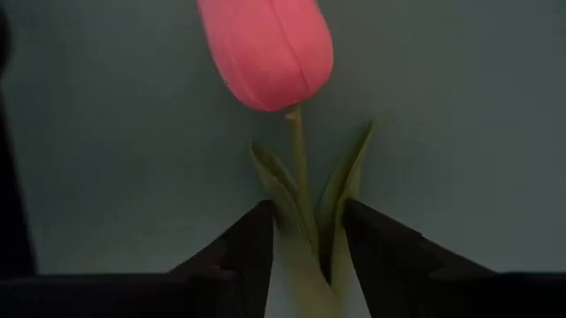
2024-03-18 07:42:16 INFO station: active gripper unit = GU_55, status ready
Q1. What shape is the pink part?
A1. It is a rounded, egg-like shape.

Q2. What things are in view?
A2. A pinkish-red tulip with a green stem and leaves, two dark gripper fingers, a dark shape at the left edge and a plain greyish-green background are in view.

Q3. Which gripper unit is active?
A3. The active gripper unit is GU_55.

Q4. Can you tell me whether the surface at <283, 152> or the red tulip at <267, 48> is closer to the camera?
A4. The red tulip at <267, 48>.

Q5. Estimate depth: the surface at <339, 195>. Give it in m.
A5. 0.10 m.

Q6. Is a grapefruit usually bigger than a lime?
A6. Yes, a grapefruit is usually bigger than a lime.

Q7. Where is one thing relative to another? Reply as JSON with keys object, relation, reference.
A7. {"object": "tulip stem and leaves", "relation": "between", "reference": "gripper fingers"}

